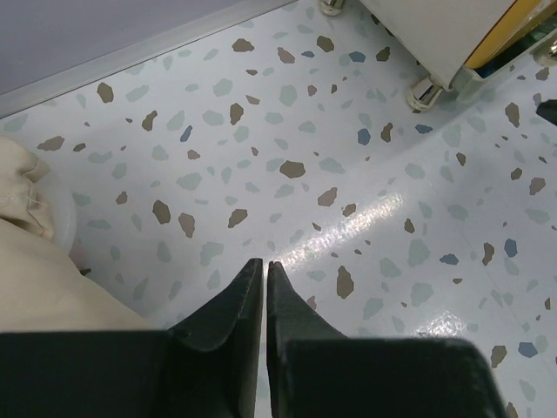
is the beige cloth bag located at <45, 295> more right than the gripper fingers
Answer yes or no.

no

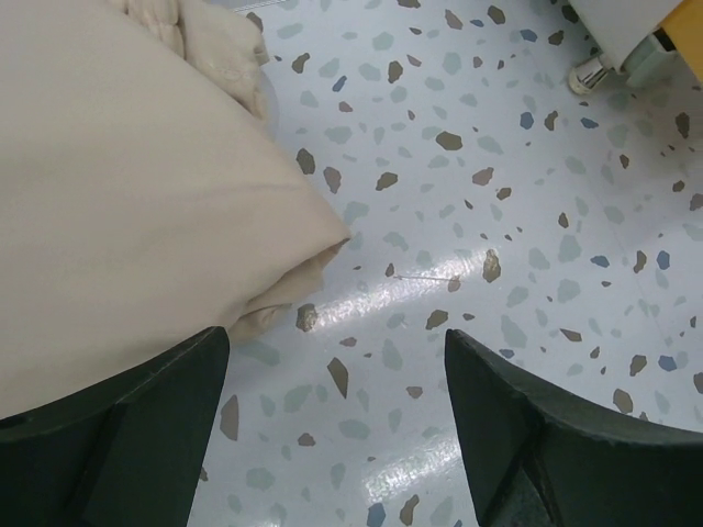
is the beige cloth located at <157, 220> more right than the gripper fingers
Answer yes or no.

no

